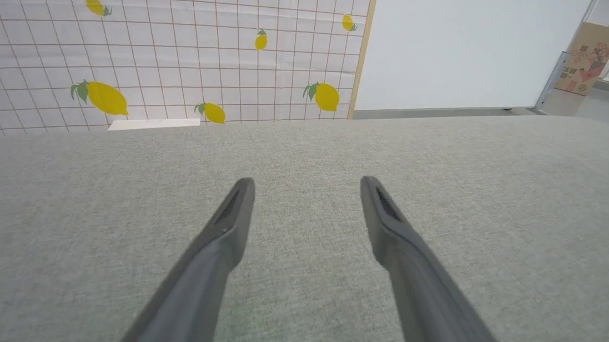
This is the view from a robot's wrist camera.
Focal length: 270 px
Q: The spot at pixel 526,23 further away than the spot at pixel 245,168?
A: Yes.
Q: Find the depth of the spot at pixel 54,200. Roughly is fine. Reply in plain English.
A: The distance between the lens and the spot at pixel 54,200 is 17cm.
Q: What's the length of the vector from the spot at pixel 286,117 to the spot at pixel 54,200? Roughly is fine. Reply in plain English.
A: The spot at pixel 54,200 lies at a distance from the spot at pixel 286,117 of about 70cm.
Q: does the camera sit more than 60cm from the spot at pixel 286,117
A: Yes.
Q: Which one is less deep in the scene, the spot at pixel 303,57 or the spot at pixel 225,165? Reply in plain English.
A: For the spot at pixel 303,57 versus the spot at pixel 225,165, closer to the camera is the spot at pixel 225,165.
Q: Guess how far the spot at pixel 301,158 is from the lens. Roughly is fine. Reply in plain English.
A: Along the camera's viewing axis, the spot at pixel 301,158 is 24cm out.
